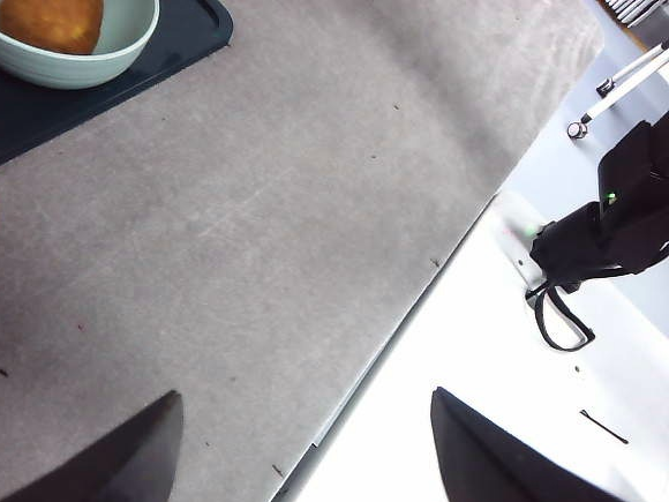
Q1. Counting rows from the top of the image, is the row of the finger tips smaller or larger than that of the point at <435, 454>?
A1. Smaller.

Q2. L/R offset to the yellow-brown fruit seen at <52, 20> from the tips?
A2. Left by 6.0 in.

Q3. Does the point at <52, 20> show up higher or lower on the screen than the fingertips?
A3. Higher.

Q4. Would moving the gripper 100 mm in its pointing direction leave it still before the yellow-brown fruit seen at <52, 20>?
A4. Yes.

